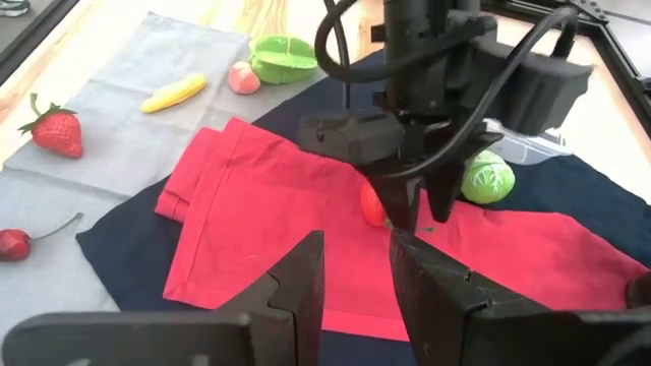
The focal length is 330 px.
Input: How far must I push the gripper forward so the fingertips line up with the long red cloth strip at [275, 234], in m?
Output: 0.126
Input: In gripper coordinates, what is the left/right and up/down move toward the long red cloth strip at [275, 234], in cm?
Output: 5.0 to the left, 6.7 down
